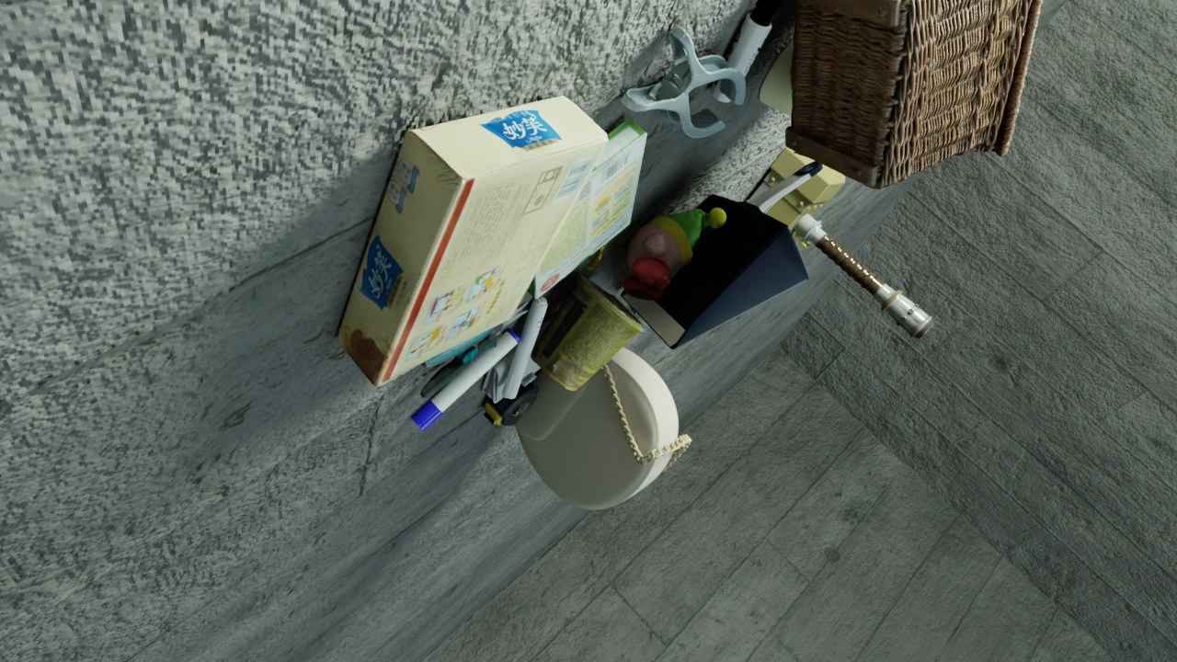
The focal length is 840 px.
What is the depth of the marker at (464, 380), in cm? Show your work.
Opposite edges: (416, 424), (516, 334)
True span parallel to the image plane ≈ 14.5 cm
Span in pixels = sqrt((516 - 416)^2 + (424 - 334)^2) = 135 px
Distance = focal length * true span / span in pixels = 840 * 14.5 / 135 = 90.2 cm
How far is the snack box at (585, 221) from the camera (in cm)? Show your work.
Opposite edges: (633, 120), (540, 296)
True span parallel to the image plane ≈ 18.5 cm
Span in pixels = sqrt((633 - 540)^2 + (296 - 120)^2) = 199 px
Distance = focal length * true span / span in pixels = 840 * 18.5 / 199 = 78.1 cm
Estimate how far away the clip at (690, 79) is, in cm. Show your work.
Opposite edges: (668, 39), (745, 93)
True span parallel to the image plane ≈ 8.2 cm
Span in pixels = sqrt((745 - 668)^2 + (93 - 39)^2) = 94 px
Distance = focal length * true span / span in pixels = 840 * 8.2 / 94 = 73.3 cm
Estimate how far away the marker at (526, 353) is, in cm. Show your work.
Opposite edges: (542, 297), (507, 399)
True span parallel to the image plane ≈ 11.9 cm
Span in pixels = sqrt((542 - 507)^2 + (399 - 297)^2) = 108 px
Distance = focal length * true span / span in pixels = 840 * 11.9 / 108 = 92.6 cm
